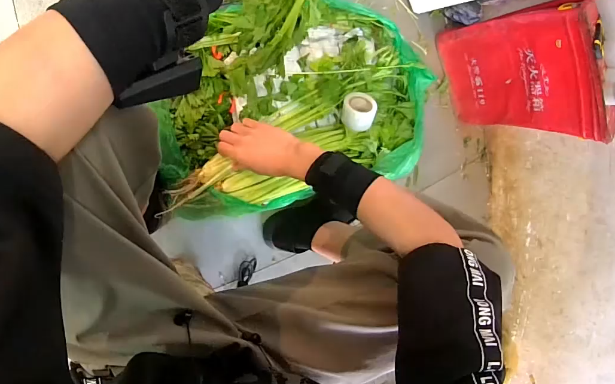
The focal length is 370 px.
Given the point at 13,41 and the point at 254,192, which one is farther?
the point at 254,192

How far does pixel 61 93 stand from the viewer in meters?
0.141

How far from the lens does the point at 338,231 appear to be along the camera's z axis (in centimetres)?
68.8

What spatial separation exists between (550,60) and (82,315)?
1.008 metres

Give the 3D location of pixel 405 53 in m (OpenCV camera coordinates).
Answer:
(0.232, -0.302, 0.765)

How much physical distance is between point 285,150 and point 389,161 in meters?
0.287

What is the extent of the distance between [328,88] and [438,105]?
20.71 inches

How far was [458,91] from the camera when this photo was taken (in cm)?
104.3

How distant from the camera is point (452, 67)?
102.0 centimetres

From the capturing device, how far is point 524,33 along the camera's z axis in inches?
29.49

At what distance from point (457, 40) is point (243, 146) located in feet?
2.557

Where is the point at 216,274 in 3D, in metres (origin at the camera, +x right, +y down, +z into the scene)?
(-0.207, 0.196, 0.827)

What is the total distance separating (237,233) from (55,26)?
714 millimetres

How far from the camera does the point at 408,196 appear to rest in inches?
16.85

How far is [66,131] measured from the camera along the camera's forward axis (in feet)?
0.521

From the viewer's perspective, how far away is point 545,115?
791 millimetres

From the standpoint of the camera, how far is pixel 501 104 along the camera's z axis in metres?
0.924

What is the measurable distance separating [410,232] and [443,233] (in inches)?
1.50

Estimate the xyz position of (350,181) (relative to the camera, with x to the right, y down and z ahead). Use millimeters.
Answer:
(55, -13, 464)
